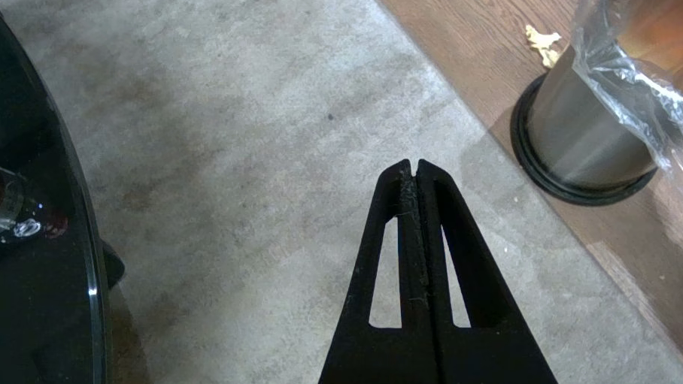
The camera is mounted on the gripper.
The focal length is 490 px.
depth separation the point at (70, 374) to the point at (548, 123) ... 38.9 cm.
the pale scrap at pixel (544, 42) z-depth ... 81.7 cm.
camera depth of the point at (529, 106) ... 74.9 cm.
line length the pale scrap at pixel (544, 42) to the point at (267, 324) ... 64.5 cm.
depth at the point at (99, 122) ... 83.4 cm.
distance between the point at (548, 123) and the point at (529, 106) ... 9.2 cm.
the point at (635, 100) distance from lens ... 44.6 cm.
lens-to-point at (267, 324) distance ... 71.2 cm.
